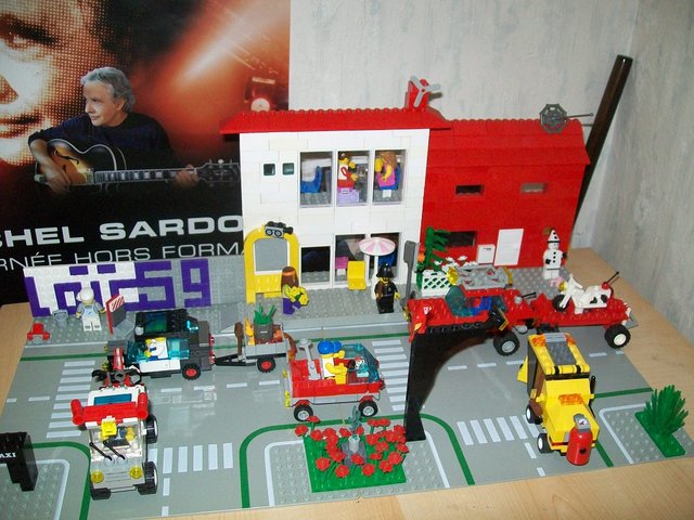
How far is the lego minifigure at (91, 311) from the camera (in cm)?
61.9
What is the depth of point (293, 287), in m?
0.63
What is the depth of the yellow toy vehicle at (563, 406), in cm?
52.4
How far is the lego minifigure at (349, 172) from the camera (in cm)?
64.3
